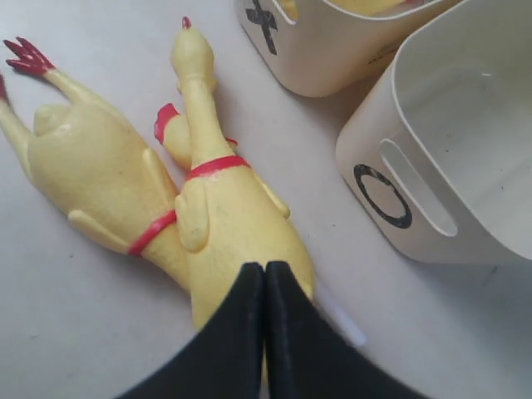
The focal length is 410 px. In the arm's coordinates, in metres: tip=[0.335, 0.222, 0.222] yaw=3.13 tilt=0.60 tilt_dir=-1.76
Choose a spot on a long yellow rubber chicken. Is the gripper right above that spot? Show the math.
Long yellow rubber chicken: at (233, 224)
Going straight down, the gripper lands at: (223, 282)
Gap right in the image ≈ 0.002 m
Gap up in the image ≈ 0.039 m
Image right, in the arm's axes = (cos(yaw), sin(yaw)) = (cos(3.13), sin(3.13)) = (-1.000, 0.012)
Image up, in the arm's axes = (-sin(yaw), cos(yaw)) = (-0.012, -1.000)
Move = gap right * image right + gap up * image up = 0.002 * (-1.000, 0.012) + 0.039 * (-0.012, -1.000) = (-0.002, -0.039) m
Target = tip + move = (0.335, 0.222) + (-0.002, -0.039) = (0.333, 0.183) m
Distance to move = sqrt((-0.002)^2 + (-0.039)^2) = 0.039 m
Lined up (within 0.02 m)? 0.039 >= 0.02, so no
